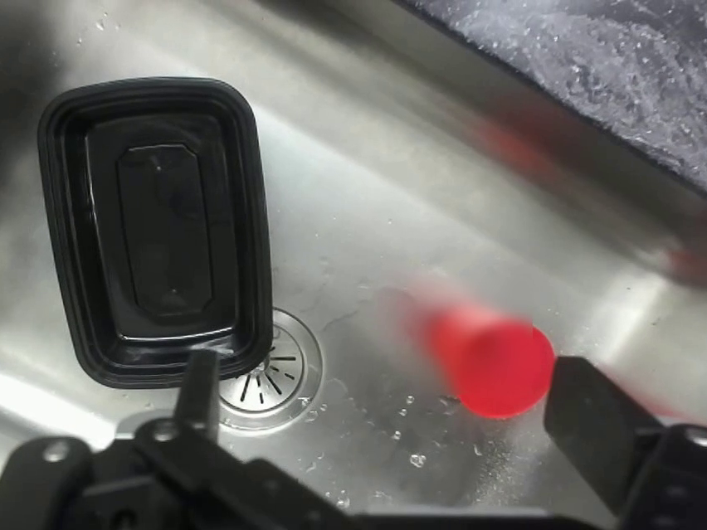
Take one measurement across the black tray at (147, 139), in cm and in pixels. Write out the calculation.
Actual span ≈ 15.3 cm
Edges: (53, 246), (266, 217)
Apparent span = sqrt((266 - 53)^2 + (246 - 217)^2) = 215 px
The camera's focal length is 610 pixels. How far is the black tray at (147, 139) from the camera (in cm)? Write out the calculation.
Depth = focal length * actual span / apparent span = 610 * 15.3 / 215 = 43.4 cm
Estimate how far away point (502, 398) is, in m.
0.46
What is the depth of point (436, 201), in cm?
48.9
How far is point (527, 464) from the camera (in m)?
0.56
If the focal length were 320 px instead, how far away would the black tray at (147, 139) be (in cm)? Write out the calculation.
Depth = focal length * actual span / apparent span = 320 * 15.3 / 215 = 22.8 cm
